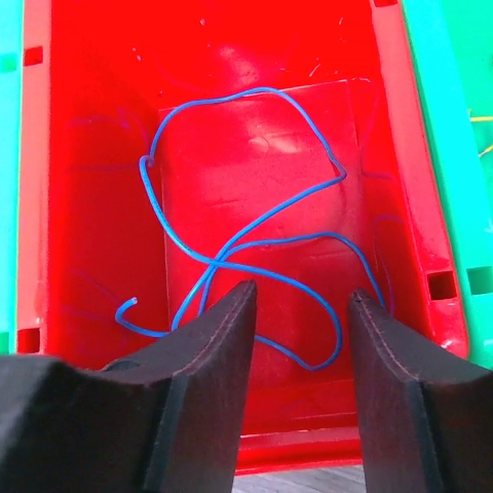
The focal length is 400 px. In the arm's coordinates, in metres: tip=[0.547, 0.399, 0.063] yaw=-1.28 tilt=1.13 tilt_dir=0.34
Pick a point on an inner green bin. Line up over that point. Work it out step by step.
Inner green bin: pixel (466, 38)
Going straight down, the gripper lands at: (308, 303)
Offset right in the picture ≈ 0.074 m
Offset up in the picture ≈ 0.119 m
Picture right, in the arm's axes = (cos(yaw), sin(yaw)) = (cos(-1.28), sin(-1.28)) = (0.287, -0.958)
Picture up, in the arm's axes = (-sin(yaw), cos(yaw)) = (0.958, 0.287)
Move = offset right * picture right + offset up * picture up = 0.074 * (0.287, -0.958) + 0.119 * (0.958, 0.287) = (0.135, -0.037) m
New position = tip + move = (0.547, 0.399) + (0.135, -0.037) = (0.682, 0.362) m
Distance to move = sqrt(0.135^2 + (-0.037)^2) = 0.140 m
Already lined up (within 0.02 m)? 0.140 >= 0.02, so no
